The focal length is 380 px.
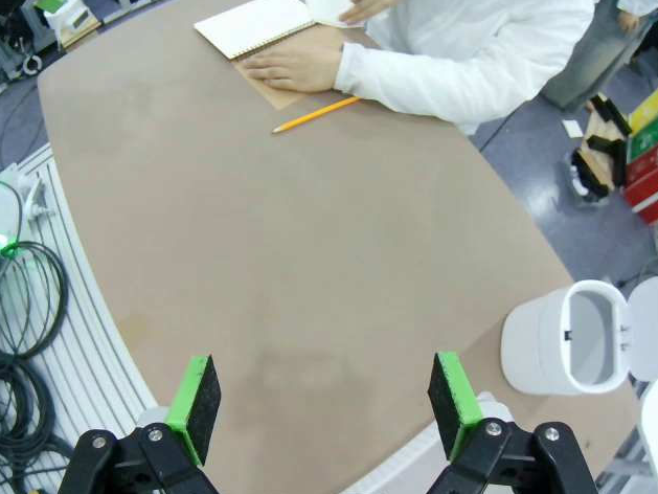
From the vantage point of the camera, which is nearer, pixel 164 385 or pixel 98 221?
pixel 164 385

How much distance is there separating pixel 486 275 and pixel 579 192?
1537mm

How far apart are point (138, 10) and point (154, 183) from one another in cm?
214.2

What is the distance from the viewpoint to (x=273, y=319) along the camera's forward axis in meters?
0.462

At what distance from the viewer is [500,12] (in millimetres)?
463

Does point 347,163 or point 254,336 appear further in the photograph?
point 347,163

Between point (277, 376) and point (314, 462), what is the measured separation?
117 millimetres

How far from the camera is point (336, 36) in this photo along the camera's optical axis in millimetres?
630

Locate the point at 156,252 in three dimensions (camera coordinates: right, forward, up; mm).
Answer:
(-230, 473, -7)

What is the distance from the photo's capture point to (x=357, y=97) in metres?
0.578

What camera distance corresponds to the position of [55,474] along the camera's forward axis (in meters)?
0.455

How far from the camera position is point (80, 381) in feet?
1.725

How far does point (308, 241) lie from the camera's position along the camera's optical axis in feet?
1.636

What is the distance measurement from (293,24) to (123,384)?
2.296 feet

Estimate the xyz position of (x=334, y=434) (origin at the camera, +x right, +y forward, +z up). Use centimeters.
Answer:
(0.6, 42.3, -22.7)

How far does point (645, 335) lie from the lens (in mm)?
323

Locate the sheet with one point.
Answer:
[329,7]

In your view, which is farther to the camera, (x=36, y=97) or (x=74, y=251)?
(x=36, y=97)
